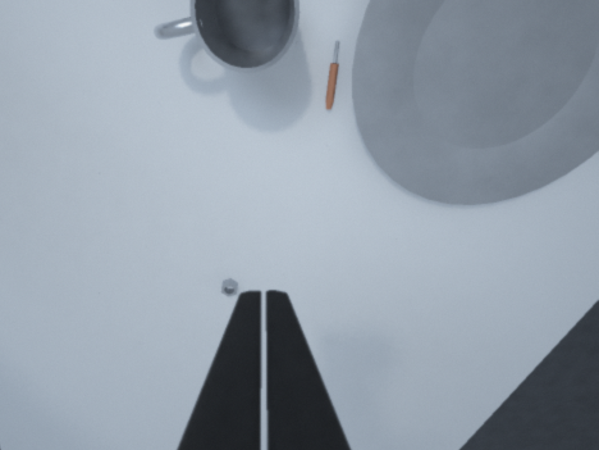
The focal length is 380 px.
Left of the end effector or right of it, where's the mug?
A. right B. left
B
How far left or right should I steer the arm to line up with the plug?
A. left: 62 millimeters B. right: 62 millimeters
B
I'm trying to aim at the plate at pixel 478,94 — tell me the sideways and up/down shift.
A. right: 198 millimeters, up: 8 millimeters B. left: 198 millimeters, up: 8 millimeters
A
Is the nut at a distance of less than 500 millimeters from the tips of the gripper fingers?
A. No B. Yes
B
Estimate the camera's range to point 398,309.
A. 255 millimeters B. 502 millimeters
B
